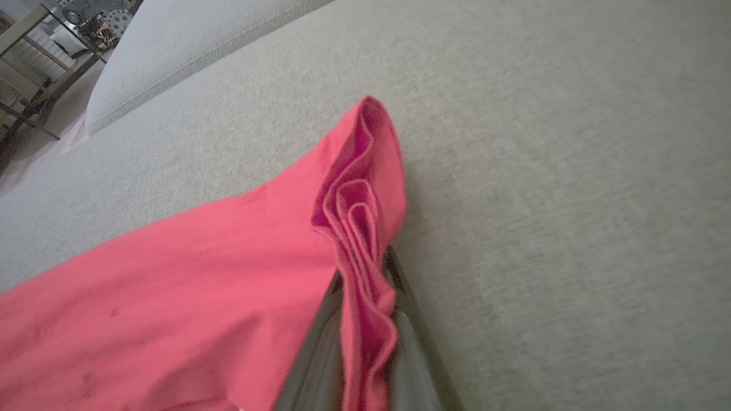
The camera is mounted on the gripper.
How far back from the lens is the point at x=490, y=169?
A: 12.4 cm
B: 25.8 cm
A

How far back from the lens is the point at x=159, y=370?
A: 7.6 cm
B: 10.8 cm
B

How far back from the lens is the point at x=197, y=114?
A: 23.1 cm
B: 42.0 cm
A

How far back from the lens is the point at x=368, y=87?
A: 10.5 cm
B: 17.5 cm
B

